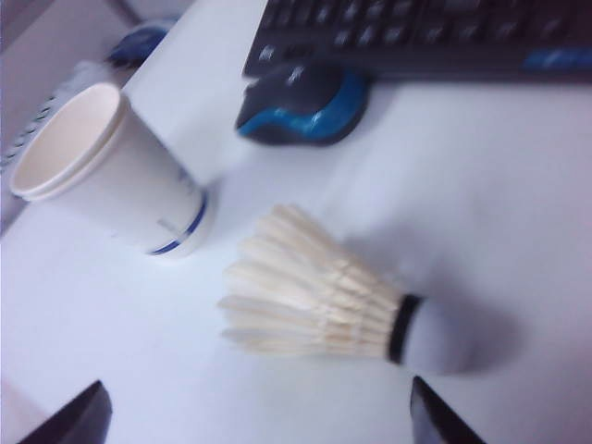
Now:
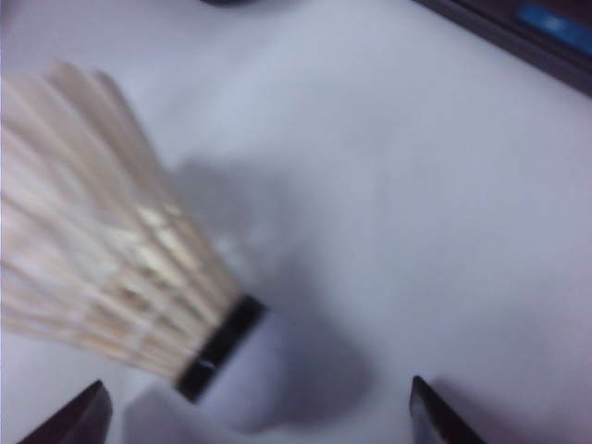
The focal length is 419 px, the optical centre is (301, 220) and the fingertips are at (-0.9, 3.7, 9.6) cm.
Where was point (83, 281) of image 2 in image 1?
[319, 302]
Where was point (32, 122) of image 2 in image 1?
[276, 234]
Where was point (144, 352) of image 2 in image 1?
[363, 336]
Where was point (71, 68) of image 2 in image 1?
[280, 207]
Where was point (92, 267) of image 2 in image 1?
[321, 295]
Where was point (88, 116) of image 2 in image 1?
[297, 225]
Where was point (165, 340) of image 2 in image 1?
[372, 326]
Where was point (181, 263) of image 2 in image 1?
[365, 282]
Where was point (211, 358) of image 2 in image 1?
[400, 330]
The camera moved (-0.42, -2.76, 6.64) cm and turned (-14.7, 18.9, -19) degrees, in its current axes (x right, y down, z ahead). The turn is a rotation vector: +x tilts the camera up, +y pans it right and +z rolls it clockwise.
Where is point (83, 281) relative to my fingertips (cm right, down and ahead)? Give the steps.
Match in image 1: (319, 302)
Lens distortion: small
Corrected for the turn = (319, 302) rotated by (14.7, -18.9, 19) degrees = (169, 174)
Disparity in y = 174 - 281 = -107 px
Pixels from centre = 174 - 220 = -46 px
Depth = (focal length * move down - pixels from centre * move ahead) / disparity = (419 * (-2.76) - (-46) * 6.64) / (-107) = (-1156.44 - (-305.44)) / (-107) = -851 / (-107) = 8.0 cm
Right of the camera = (x - centre x) * depth / focal length = (83 - 301) * 8.0 / 419 = -4.2 cm
Down from the camera = (y - centre y) * depth / focal length = (281 - 220) * 8.0 / 419 = 1.2 cm
From the fingertips = (right, down, depth) - fingertips = (-4.2, 1.2, 8.0) - (-0.9, 3.7, 9.6) = (-3.3, -2.5, -1.6) cm
Would closing now pinch that exact spot? no
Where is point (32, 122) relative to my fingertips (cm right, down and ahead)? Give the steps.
Match in image 1: (276, 234)
Lens distortion: small
Corrected for the turn = (276, 234) rotated by (14.7, -18.9, 19) degrees = (144, 88)
Disparity in x = 144 - 32 = 112 px
Pixels from centre = 144 - 301 = -157 px
Depth = (focal length * move right - pixels from centre * move ahead) / disparity = (419 * (-0.42) - (-157) * 6.64) / 112 = (-175.98 - (-1042.48)) / 112 = 866.5 / 112 = 7.7 cm
Right of the camera = (x - centre x) * depth / focal length = (32 - 301) * 7.7 / 419 = -4.9 cm
Down from the camera = (y - centre y) * depth / focal length = (122 - 220) * 7.7 / 419 = -1.8 cm
From the fingertips = (right, down, depth) - fingertips = (-4.9, -1.8, 7.7) - (-0.9, 3.7, 9.6) = (-4.0, -5.5, -1.9) cm
Would closing now pinch that exact spot? no
